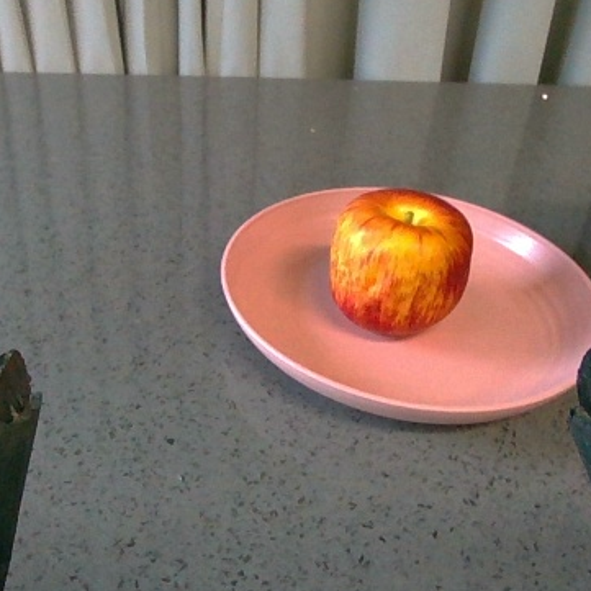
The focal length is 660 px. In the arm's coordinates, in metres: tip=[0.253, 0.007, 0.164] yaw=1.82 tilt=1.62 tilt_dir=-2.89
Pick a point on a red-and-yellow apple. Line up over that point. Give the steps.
Red-and-yellow apple: at (401, 257)
Where the gripper would land: below the image
Gap right in the image ≈ 0.071 m
Gap up in the image ≈ 0.176 m
Image right, in the arm's axes = (cos(yaw), sin(yaw)) = (cos(1.82), sin(1.82)) = (-0.247, 0.969)
Image up, in the arm's axes = (-sin(yaw), cos(yaw)) = (-0.969, -0.247)
Move = gap right * image right + gap up * image up = 0.071 * (-0.247, 0.969) + 0.176 * (-0.969, -0.247) = (-0.188, 0.025) m
New position = tip + move = (0.253, 0.007) + (-0.188, 0.025) = (0.065, 0.032) m
Distance to move = sqrt((-0.188)^2 + 0.025^2) = 0.190 m
Lined up before the move (within 0.02 m)? 0.190 >= 0.02, so no
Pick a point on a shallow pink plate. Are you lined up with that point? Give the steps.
Shallow pink plate: at (529, 344)
Where the gripper would land: below the image
Gap right in the image ≈ 0.146 m
Gap up in the image ≈ 0.184 m
Image right, in the arm's axes = (cos(yaw), sin(yaw)) = (cos(1.82), sin(1.82)) = (-0.247, 0.969)
Image up, in the arm's axes = (-sin(yaw), cos(yaw)) = (-0.969, -0.247)
Move = gap right * image right + gap up * image up = 0.146 * (-0.247, 0.969) + 0.184 * (-0.969, -0.247) = (-0.214, 0.096) m
New position = tip + move = (0.253, 0.007) + (-0.214, 0.096) = (0.039, 0.103) m
Distance to move = sqrt((-0.214)^2 + 0.096^2) = 0.235 m
Lined up (within 0.02 m)? 0.235 >= 0.02, so no
